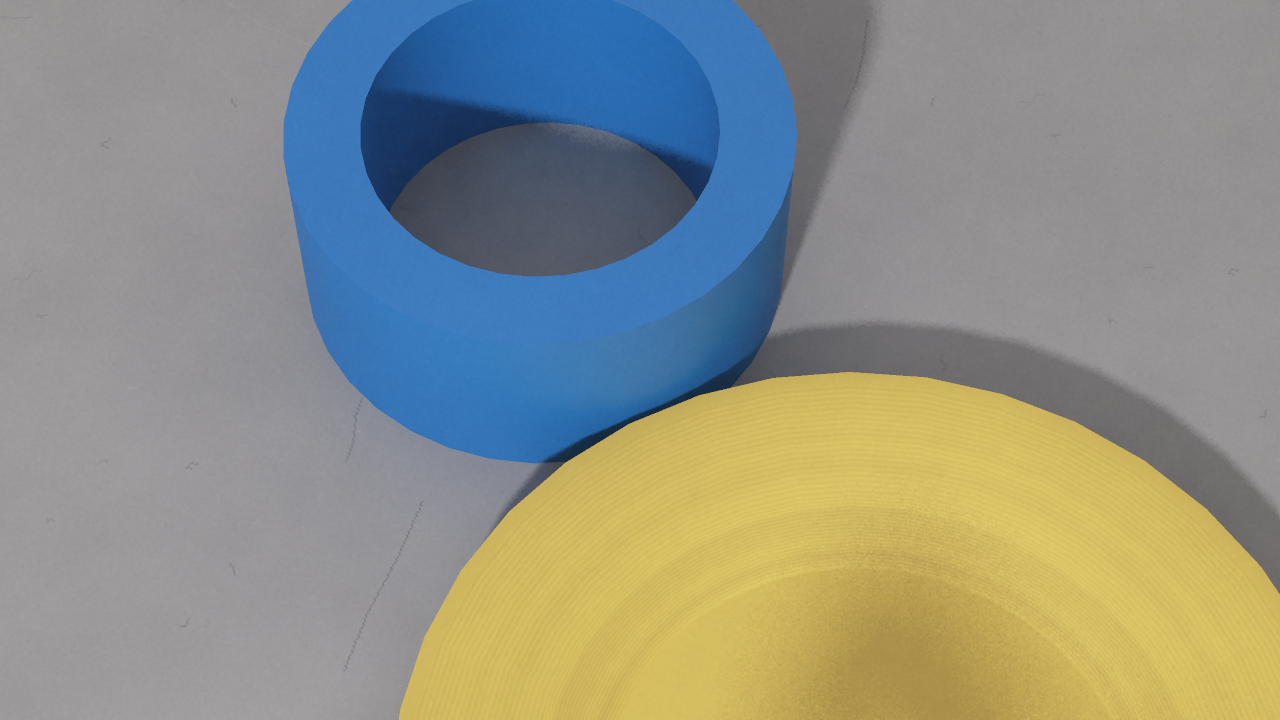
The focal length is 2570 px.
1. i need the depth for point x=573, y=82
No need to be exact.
The distance between the lens and point x=573, y=82 is 59 centimetres.
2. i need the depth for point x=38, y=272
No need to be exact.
The distance between the lens and point x=38, y=272 is 58 centimetres.
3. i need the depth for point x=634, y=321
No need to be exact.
The distance between the lens and point x=634, y=321 is 52 centimetres.
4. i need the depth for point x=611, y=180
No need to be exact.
The distance between the lens and point x=611, y=180 is 59 centimetres.
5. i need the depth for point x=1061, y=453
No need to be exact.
The distance between the lens and point x=1061, y=453 is 54 centimetres.
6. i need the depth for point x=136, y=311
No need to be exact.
The distance between the lens and point x=136, y=311 is 57 centimetres.
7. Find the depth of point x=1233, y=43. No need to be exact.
Point x=1233, y=43 sits 62 centimetres from the camera.
